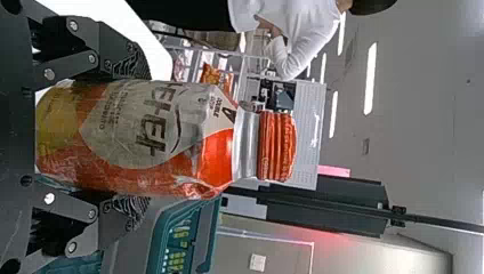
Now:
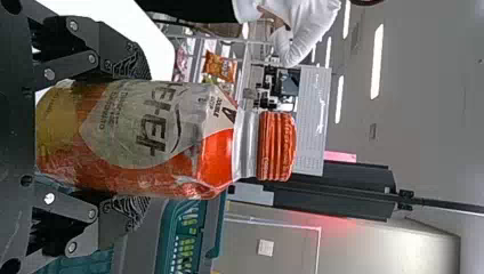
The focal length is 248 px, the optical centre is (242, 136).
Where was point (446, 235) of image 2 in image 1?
[439, 253]
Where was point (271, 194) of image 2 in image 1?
[264, 208]
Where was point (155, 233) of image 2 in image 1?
[146, 245]
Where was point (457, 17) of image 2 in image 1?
[445, 39]
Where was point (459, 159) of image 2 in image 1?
[450, 176]
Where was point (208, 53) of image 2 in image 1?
[205, 64]
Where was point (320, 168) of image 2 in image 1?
[313, 182]
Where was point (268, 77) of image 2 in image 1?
[264, 90]
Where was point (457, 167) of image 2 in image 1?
[448, 184]
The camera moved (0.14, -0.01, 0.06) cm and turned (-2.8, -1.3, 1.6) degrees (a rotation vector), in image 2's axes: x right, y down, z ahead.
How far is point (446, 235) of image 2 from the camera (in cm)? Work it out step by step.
Match in image 1: (439, 253)
Lens distortion: small
Corrected for the turn = (439, 253) rotated by (2.8, 1.3, -1.6) degrees = (447, 235)
Parallax in x = 447 - 446 = 1 px, too small to triangulate
Depth ≈ 201.9 cm
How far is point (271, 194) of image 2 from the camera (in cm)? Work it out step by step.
Match in image 1: (264, 208)
Lens distortion: small
Corrected for the turn = (264, 208) rotated by (2.8, 1.3, -1.6) degrees = (271, 194)
Parallax in x = 271 - 271 = 0 px, too small to triangulate
Depth ≈ 223.7 cm
